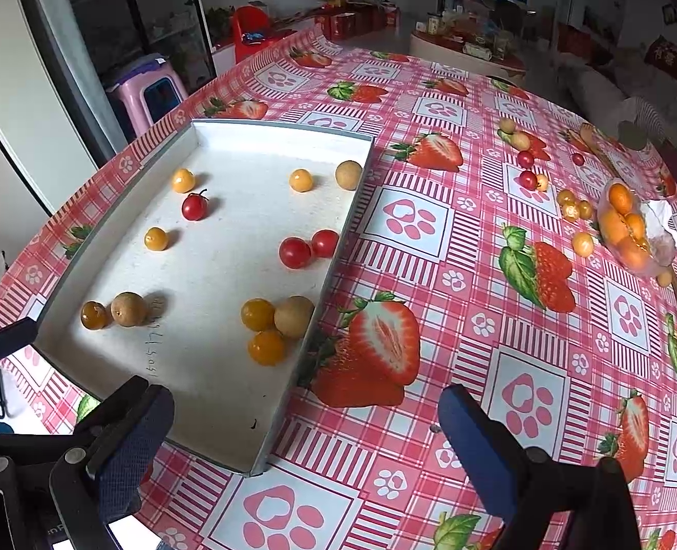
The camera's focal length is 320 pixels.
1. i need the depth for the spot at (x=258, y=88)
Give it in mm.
About 411 mm.
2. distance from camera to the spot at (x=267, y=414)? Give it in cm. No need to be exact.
About 17 cm.
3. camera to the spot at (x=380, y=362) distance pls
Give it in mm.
About 196 mm.
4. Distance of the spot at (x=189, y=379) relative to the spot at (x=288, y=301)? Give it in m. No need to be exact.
About 0.08 m.
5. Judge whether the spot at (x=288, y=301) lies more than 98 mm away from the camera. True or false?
True.
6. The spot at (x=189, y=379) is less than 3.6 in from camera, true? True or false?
False.
